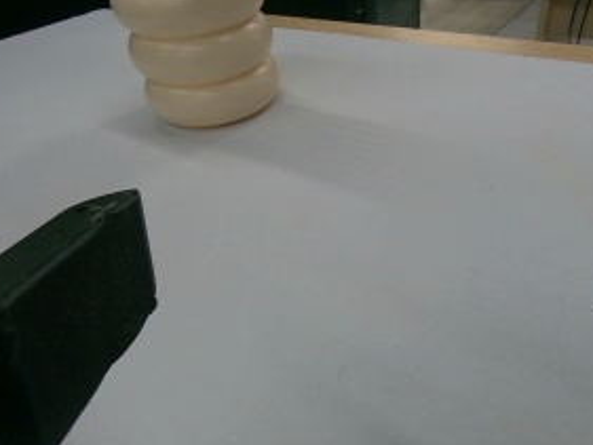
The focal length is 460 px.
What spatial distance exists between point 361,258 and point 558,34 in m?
1.476

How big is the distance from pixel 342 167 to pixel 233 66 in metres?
0.109

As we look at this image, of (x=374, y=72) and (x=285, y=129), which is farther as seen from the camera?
(x=374, y=72)

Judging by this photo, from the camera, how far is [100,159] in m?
0.333

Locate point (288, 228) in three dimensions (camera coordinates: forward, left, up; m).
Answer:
(0.241, 0.004, -0.003)

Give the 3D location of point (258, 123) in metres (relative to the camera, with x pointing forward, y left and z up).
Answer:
(0.342, 0.027, 0.073)

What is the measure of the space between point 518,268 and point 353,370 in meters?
0.086

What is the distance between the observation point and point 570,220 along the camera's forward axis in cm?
21.0

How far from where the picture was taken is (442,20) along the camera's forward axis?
267.3cm

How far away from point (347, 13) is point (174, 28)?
1490mm

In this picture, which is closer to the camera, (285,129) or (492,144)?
(492,144)

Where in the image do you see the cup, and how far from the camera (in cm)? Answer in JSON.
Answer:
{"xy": [205, 47], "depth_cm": 30.4}

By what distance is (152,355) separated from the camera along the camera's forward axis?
0.193m

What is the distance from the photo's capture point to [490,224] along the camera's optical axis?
21.8 cm

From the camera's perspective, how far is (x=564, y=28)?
129.5 cm

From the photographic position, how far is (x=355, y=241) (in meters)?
0.225

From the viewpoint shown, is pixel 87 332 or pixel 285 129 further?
pixel 285 129

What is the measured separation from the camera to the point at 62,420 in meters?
0.070
